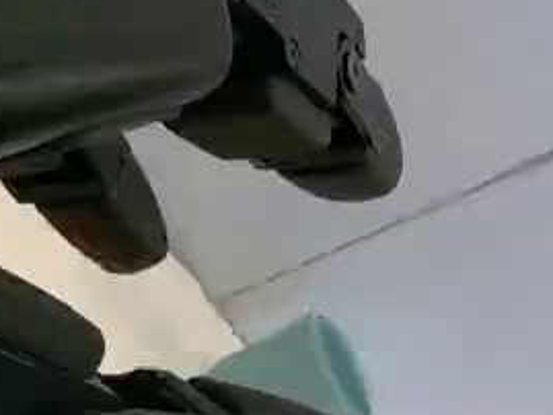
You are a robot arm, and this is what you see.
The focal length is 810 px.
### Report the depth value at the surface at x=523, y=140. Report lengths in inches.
About 20 in

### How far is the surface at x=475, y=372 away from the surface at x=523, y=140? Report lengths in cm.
About 19 cm

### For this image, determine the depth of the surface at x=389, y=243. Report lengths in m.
About 0.56 m

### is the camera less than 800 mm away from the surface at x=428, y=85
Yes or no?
Yes

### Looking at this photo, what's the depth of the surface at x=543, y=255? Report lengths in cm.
About 55 cm

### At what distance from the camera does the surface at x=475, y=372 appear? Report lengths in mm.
About 604 mm

